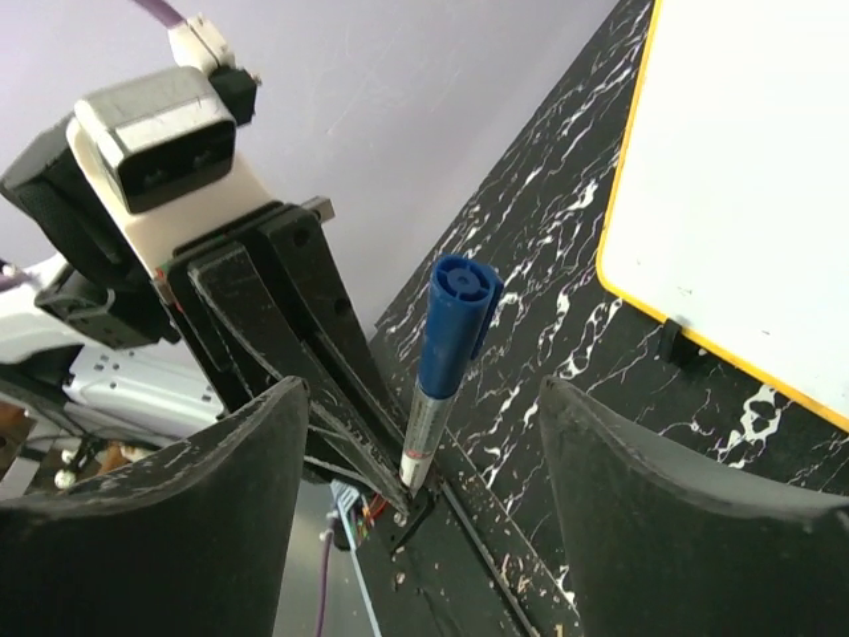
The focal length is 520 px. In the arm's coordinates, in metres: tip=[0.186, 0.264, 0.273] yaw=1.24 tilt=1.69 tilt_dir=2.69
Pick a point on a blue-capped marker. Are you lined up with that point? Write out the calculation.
Blue-capped marker: pixel (467, 288)
Spot straight below the gripper: (788, 623)
Error right in the picture ~ 0.046 m (measured parallel to the ground, though from here the point appears left of the landing spot)
Error up in the picture ~ -0.026 m (measured parallel to the ground, though from here the point appears above the landing spot)
Picture right, in the arm's axes = (cos(yaw), sin(yaw)) = (cos(1.24), sin(1.24)) = (0.325, 0.946)
Picture up, in the arm's axes = (-sin(yaw), cos(yaw)) = (-0.946, 0.325)
Move = error right * picture right + error up * picture up = 0.046 * (0.325, 0.946) + (-0.026) * (-0.946, 0.325) = (0.040, 0.035) m
New position = tip + move = (0.186, 0.264) + (0.040, 0.035) = (0.226, 0.299) m
Distance to move = sqrt(0.040**2 + 0.035**2) = 0.053 m
Lined up (within 0.02 m)? 0.053 >= 0.02, so no
